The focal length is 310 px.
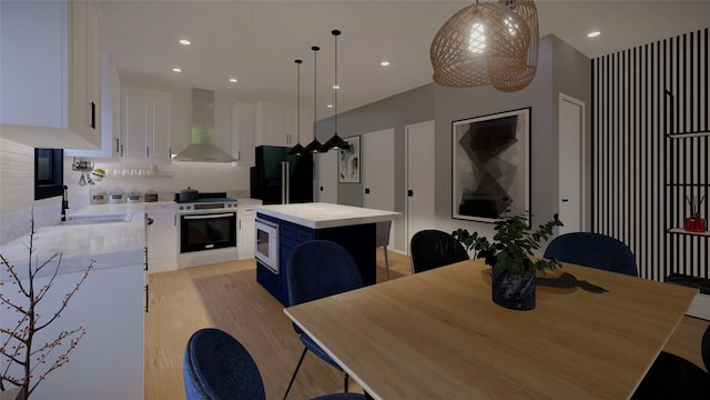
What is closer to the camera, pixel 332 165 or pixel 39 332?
pixel 39 332

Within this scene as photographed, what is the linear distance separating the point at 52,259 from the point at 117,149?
8.18 feet

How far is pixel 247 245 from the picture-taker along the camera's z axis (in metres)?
4.61

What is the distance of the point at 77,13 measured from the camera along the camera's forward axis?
4.53ft

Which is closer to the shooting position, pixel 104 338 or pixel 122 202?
pixel 104 338

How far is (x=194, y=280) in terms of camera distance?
3707mm

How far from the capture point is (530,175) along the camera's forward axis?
3.04 metres

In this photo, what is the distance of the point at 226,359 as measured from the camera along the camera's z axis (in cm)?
73

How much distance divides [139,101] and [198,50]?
1.58 metres

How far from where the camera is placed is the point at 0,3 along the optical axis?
3.77 ft

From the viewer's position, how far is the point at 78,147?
189 centimetres

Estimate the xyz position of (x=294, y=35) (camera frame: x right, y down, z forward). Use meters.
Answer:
(-0.56, -1.53, 2.87)

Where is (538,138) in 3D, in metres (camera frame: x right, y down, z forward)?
(1.76, -0.59, 2.97)

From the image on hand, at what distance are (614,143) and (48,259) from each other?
4534mm

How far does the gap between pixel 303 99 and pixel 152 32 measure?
2.39 metres

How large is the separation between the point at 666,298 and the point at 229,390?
168 cm

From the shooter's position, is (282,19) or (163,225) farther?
(163,225)

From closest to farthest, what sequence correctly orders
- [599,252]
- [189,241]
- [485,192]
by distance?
[599,252] < [485,192] < [189,241]

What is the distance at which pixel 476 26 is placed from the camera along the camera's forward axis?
4.40ft

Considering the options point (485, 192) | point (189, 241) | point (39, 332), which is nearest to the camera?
point (39, 332)

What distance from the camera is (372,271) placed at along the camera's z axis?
285cm

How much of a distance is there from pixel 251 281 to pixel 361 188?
265 cm

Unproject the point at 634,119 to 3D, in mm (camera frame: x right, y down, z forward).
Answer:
(2808, -810, 3117)
